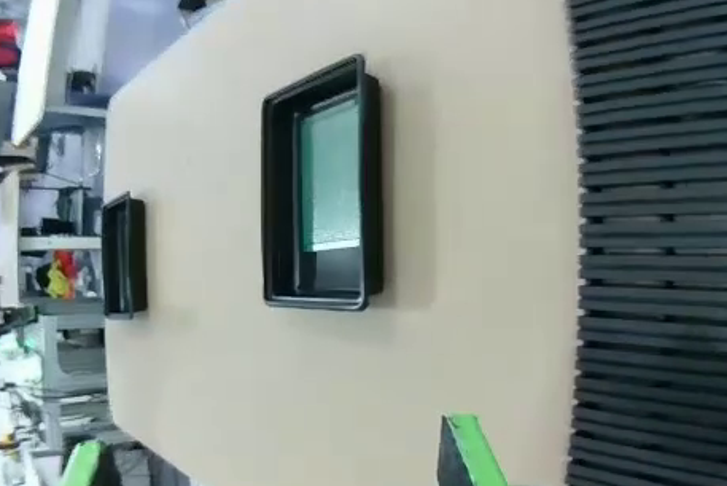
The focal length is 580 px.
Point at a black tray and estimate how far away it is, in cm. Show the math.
Location: (323, 252)
Edges: (322, 70), (322, 308)
Span in pixels = 308 - 70 = 238 px
Physical span ≈ 19.2 cm
Depth = focal length · physical span / span in pixels = 580 · 19.2 / 238 = 46.8 cm
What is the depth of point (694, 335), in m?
0.229
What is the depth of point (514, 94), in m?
0.330
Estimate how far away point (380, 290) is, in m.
0.425
